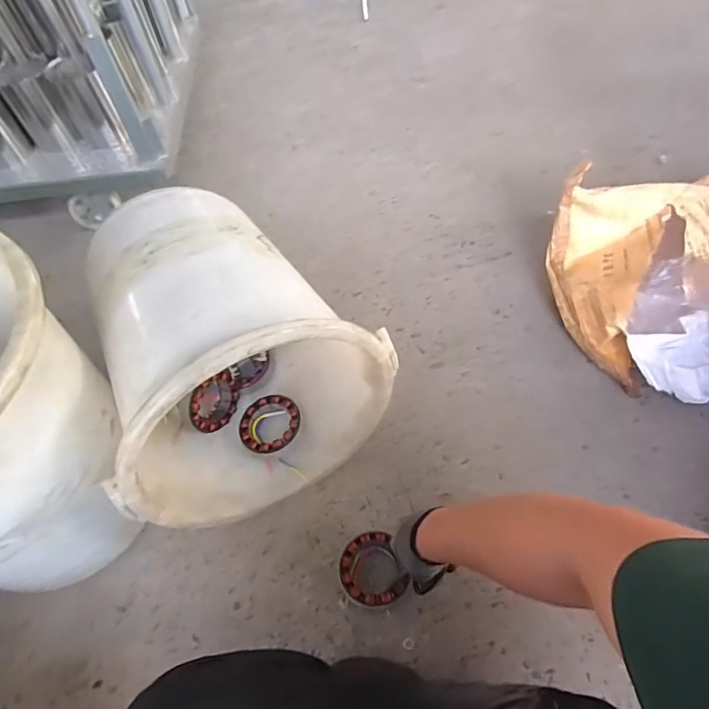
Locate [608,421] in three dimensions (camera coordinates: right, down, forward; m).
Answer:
(0.479, 0.127, 0.953)

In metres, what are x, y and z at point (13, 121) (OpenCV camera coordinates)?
(-0.746, -0.511, 1.174)

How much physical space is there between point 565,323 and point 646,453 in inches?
11.44

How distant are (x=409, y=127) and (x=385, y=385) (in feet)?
3.350

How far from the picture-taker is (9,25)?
43.72 inches

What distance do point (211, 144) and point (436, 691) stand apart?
1.413 m

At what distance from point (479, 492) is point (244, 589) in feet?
1.414

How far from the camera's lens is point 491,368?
104.2 cm

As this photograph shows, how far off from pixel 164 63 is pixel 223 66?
1.200 feet

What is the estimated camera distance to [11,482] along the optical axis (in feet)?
1.964

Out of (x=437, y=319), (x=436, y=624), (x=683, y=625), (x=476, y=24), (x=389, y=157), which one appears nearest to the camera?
(x=683, y=625)

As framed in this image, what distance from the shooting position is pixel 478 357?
3.486 ft

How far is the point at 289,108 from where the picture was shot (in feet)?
5.048

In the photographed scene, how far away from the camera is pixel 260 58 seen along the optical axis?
5.647 ft

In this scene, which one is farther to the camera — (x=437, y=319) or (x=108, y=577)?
(x=437, y=319)

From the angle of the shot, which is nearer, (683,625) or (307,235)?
(683,625)

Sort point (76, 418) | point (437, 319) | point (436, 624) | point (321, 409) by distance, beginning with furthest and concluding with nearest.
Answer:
point (437, 319) → point (321, 409) → point (436, 624) → point (76, 418)

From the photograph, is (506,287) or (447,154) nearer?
(506,287)

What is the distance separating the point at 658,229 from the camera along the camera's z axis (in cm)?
99.1

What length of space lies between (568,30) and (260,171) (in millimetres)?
1174

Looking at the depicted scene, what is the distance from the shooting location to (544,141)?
1.439 metres

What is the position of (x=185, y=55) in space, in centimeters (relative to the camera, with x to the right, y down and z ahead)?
(-45.1, -80.0, 141.1)

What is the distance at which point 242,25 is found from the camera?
1905 mm
